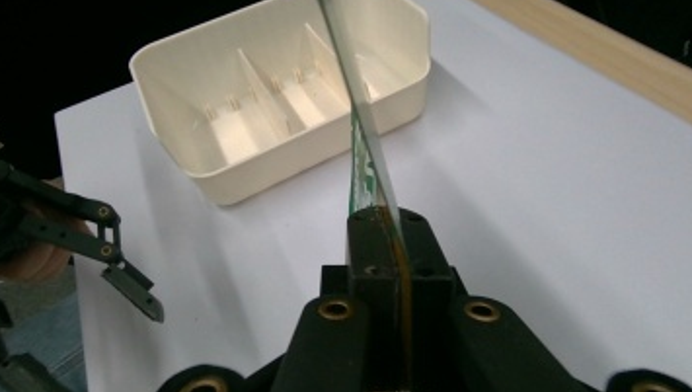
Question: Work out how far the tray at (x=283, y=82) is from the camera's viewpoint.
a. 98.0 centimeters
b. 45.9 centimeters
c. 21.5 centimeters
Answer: b

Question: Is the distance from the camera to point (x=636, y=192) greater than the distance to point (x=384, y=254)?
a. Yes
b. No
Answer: a

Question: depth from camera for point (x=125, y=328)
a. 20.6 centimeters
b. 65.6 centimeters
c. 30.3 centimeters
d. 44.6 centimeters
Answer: c

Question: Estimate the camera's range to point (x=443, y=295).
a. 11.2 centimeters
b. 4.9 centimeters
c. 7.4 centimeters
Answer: c

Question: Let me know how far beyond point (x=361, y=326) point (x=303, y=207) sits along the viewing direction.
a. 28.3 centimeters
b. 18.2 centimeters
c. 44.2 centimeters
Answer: a

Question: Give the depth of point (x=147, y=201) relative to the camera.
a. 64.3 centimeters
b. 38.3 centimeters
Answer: b

